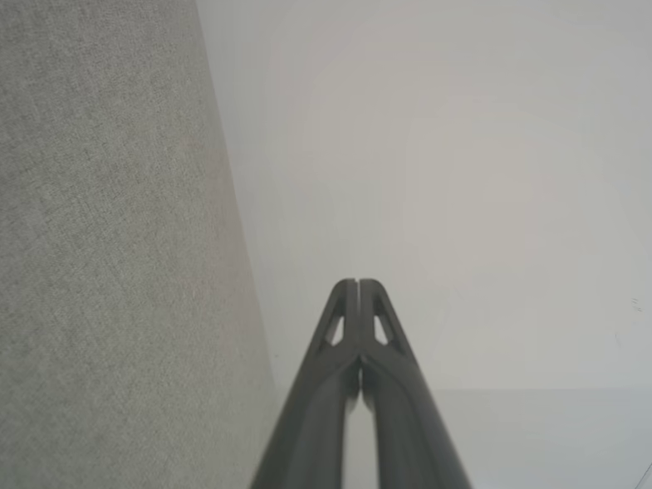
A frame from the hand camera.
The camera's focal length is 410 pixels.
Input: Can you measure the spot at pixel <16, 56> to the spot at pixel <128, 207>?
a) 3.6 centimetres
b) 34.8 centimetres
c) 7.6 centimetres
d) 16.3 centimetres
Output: c
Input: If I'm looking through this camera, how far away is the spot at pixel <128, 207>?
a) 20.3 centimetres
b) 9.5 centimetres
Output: a
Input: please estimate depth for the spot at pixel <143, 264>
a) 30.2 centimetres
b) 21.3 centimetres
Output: b
